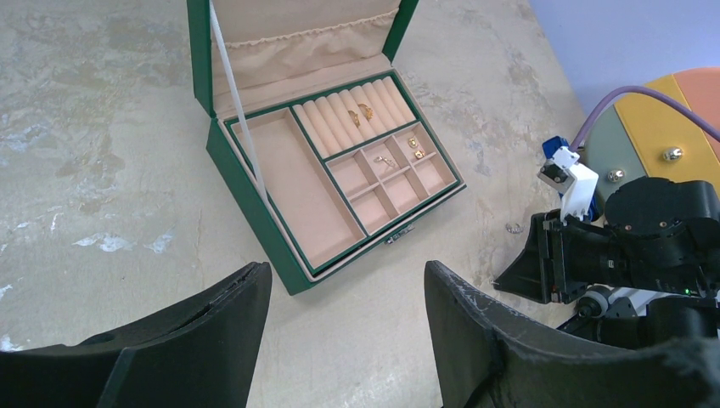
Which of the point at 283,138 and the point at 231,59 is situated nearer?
the point at 231,59

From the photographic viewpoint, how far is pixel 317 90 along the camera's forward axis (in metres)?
0.38

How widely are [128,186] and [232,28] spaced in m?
0.17

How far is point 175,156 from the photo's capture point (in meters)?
0.35

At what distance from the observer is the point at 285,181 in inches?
13.50

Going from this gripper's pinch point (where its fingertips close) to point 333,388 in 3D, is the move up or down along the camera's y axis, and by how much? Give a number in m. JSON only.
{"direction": "down", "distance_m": 0.148}

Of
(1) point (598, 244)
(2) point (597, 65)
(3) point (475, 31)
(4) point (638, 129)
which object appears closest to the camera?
(1) point (598, 244)

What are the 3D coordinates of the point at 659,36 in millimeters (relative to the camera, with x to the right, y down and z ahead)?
(517, -300, 635)

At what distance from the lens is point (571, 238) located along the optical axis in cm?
37.8

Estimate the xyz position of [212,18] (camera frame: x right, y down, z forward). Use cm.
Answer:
(-10.1, -12.5, 24.0)

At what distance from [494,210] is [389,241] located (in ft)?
0.76

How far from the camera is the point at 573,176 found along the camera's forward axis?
378mm

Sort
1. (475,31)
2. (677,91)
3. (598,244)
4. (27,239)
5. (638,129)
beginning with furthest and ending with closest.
(475,31) → (638,129) → (677,91) → (598,244) → (27,239)

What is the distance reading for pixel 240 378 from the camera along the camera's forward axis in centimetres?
11.1

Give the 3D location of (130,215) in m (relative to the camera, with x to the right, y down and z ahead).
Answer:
(-0.205, 0.007, 0.314)

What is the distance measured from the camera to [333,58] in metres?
0.38

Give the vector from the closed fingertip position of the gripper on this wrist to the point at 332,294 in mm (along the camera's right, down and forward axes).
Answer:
(-26, 64, 227)

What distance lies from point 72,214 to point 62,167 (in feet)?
0.14

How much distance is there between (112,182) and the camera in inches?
12.44

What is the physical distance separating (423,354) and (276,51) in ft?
1.12

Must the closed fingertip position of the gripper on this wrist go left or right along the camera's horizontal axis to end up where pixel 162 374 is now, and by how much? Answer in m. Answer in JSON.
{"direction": "left", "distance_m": 0.031}

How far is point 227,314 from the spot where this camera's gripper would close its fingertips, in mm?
57

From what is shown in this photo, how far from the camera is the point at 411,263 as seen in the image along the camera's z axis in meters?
0.43

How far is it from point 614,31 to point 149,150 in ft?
2.66

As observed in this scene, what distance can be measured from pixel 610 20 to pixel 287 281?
2.525 ft

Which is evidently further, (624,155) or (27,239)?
(624,155)

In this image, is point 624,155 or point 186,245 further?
point 624,155
